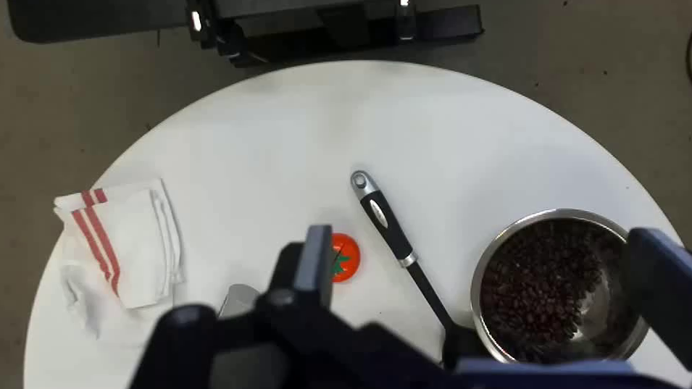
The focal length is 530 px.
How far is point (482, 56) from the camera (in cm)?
132.7
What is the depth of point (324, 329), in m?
0.104
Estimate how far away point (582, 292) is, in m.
0.598
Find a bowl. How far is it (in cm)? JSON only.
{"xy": [609, 329], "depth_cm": 58.9}
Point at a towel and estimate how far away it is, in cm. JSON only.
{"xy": [119, 261], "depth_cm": 65.7}
